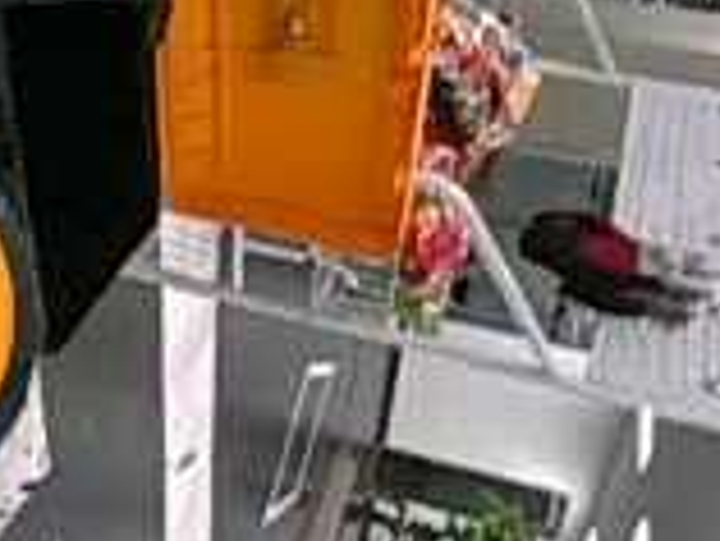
Operator: Where along the depth axis is pixel <447, 410>, counting from the camera? In m, please.
Robot: 9.82 m
Operator: Estimate the true distance between pixel <71, 291> and pixel <447, 382>. In m, please.
Robot: 9.28 m
Operator: Which is closer to where the photo was taken from, pixel <350, 57> or pixel <447, 382>?
Robot: pixel <350, 57>
